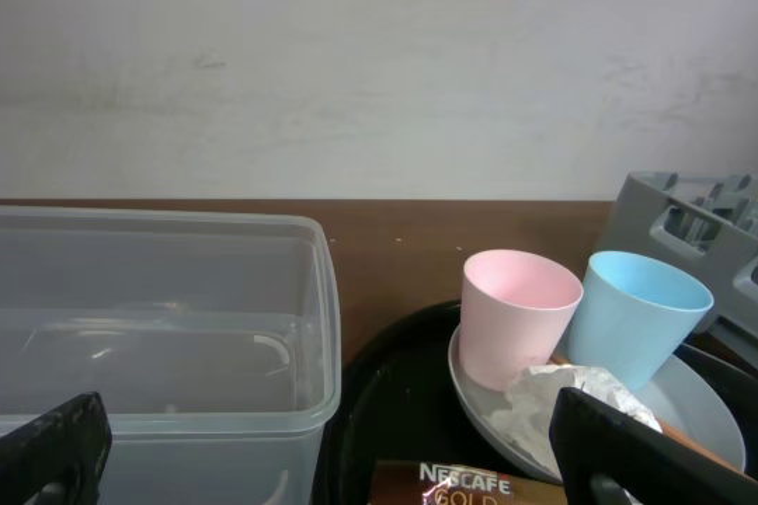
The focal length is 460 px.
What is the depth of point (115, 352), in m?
0.341
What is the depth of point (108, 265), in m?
0.347
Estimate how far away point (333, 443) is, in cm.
28.0
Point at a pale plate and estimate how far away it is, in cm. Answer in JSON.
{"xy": [677, 394], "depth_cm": 33.4}
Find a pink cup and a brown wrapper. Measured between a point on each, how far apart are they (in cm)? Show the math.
Pink cup: pixel (521, 334), depth ~ 29.8 cm
Brown wrapper: pixel (409, 483), depth ~ 25.6 cm
Offset in the image plane ~ 11.1 cm
Depth offset = 29.8 - 25.6 = 4.2 cm
Straight-line distance = sqrt(offset in the image plane**2 + depth offset**2) = sqrt(11.1**2 + 4.2**2) = 11.9 cm
